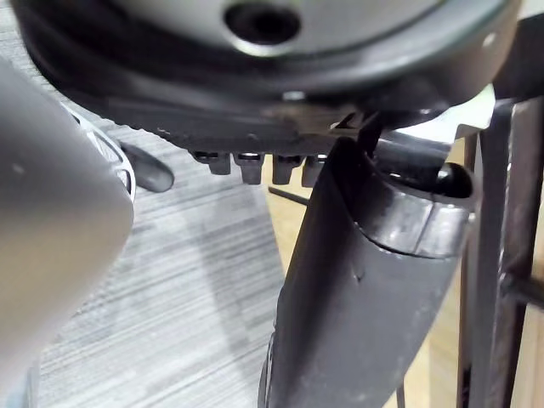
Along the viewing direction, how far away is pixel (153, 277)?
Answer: About 653 millimeters.
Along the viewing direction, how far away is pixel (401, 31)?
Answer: About 37 millimeters.
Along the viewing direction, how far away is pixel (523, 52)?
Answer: About 117 millimeters.
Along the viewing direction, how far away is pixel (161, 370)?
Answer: About 735 millimeters.
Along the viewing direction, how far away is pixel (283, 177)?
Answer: About 141 millimeters.
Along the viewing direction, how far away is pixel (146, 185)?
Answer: About 573 millimeters.
